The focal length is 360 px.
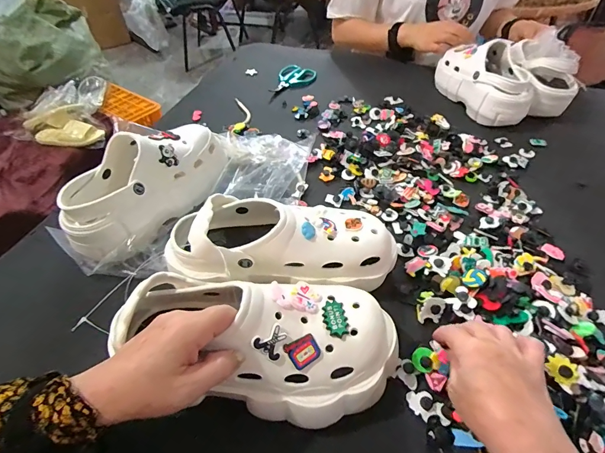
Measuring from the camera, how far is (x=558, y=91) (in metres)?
0.70

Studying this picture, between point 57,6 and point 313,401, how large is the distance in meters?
1.91

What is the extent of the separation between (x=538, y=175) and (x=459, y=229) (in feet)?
0.70

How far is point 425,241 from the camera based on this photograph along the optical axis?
489mm

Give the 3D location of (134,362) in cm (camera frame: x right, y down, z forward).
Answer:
(-12.0, 9.7, 25.3)

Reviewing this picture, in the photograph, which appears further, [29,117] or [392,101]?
[29,117]

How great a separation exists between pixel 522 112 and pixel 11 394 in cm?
83.0

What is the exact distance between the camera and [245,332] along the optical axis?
29.8 cm

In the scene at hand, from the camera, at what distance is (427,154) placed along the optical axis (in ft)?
1.96

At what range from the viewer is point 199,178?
0.53 metres

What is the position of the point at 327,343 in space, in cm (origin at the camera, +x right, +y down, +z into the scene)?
(2.2, 10.5, 31.8)

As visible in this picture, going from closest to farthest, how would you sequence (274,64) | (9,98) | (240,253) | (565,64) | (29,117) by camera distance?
(240,253) < (565,64) < (274,64) < (29,117) < (9,98)

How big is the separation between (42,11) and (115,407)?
1.96 m

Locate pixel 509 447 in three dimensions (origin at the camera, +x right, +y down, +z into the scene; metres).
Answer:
(0.145, 0.155, 0.251)

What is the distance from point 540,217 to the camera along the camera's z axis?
53.7 centimetres

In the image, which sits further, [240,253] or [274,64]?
[274,64]

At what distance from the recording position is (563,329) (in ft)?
1.28

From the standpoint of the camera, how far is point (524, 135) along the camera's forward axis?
679 mm

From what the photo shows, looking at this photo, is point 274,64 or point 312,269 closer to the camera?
point 312,269

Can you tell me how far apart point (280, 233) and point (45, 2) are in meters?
1.85

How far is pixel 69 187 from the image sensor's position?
44.5 centimetres

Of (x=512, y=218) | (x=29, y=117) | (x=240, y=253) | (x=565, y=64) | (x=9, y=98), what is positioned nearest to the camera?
(x=240, y=253)

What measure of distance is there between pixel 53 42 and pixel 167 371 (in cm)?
172.4
